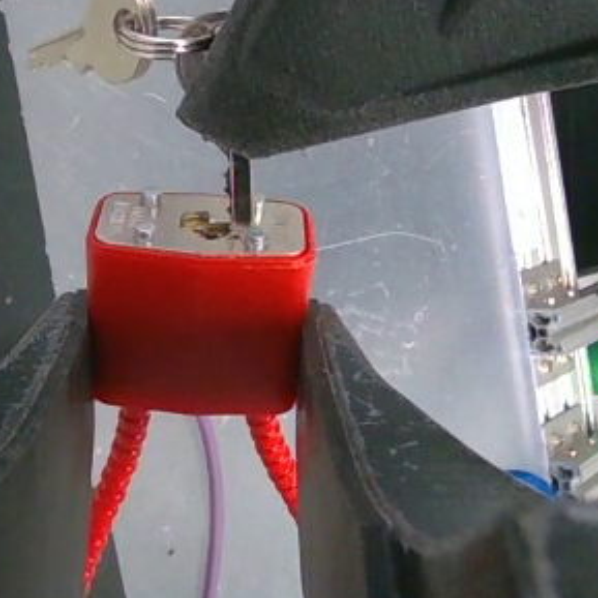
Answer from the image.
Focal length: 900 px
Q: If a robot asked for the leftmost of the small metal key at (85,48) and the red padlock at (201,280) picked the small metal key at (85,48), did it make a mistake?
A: no
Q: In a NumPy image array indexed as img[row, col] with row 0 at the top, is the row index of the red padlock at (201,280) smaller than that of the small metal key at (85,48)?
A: no
